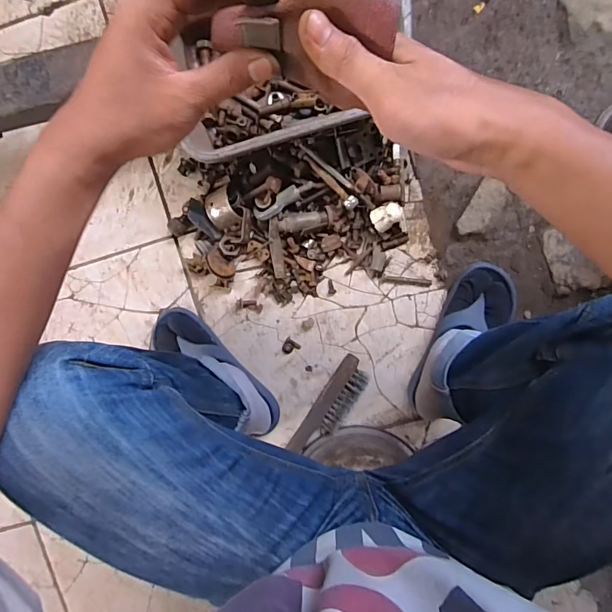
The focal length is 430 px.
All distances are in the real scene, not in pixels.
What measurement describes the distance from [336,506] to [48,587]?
0.63 m

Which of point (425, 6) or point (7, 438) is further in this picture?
point (425, 6)

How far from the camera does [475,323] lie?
2.078 feet

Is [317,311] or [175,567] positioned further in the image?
[317,311]

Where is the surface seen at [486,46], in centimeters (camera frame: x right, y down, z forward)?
(27.5, -39.6, 65.4)

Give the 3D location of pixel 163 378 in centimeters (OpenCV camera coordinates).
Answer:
(-12.1, 6.1, 36.6)

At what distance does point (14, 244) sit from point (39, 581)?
0.80 metres

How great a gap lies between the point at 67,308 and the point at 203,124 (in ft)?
1.25

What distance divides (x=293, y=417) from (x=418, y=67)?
0.60m

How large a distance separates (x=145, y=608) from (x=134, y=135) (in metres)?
0.84

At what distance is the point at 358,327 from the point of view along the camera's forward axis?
709 millimetres

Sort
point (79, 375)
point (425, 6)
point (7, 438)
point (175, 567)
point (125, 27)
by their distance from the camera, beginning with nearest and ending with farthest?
1. point (125, 27)
2. point (7, 438)
3. point (79, 375)
4. point (175, 567)
5. point (425, 6)

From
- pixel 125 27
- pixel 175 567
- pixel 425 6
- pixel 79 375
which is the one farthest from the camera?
pixel 425 6

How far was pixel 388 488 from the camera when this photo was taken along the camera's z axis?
48.3cm

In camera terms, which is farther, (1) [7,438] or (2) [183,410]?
(2) [183,410]

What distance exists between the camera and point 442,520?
417mm

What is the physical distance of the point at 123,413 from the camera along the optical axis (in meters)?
0.30

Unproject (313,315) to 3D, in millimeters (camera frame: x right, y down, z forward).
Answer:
(12, 15, 710)

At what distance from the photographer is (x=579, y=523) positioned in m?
0.31

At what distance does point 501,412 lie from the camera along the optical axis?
369 millimetres

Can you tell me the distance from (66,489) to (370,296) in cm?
51.6

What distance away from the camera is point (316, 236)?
0.69 meters

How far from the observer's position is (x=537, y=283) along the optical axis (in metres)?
0.67
